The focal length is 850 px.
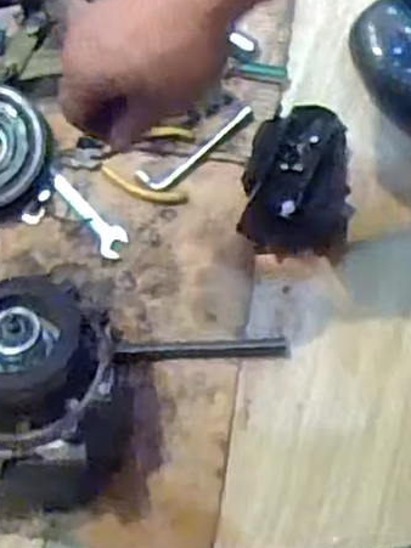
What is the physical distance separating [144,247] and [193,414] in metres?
0.149

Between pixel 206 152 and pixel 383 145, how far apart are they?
0.518ft

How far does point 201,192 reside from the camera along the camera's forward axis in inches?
29.88

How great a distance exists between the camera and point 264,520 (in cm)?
73.1

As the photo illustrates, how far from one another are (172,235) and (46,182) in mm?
123

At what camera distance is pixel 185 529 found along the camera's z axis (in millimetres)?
736

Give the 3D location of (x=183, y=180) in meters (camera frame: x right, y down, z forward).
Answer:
(-0.020, -0.084, 0.760)

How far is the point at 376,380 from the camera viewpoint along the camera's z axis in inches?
29.82

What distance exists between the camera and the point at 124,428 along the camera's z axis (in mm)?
750

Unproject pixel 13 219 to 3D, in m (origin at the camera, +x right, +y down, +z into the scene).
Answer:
(-0.171, -0.050, 0.764)

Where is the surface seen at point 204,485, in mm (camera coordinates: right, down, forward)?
(-1, 173, 740)

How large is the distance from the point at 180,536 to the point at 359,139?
394 mm

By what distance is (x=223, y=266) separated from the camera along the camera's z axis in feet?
2.486

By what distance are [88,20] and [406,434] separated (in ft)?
1.590

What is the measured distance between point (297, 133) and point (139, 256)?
17.8 cm

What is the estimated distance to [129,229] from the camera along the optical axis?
0.765 m

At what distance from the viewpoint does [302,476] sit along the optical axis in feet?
2.430

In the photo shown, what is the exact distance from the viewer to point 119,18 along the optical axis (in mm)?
417
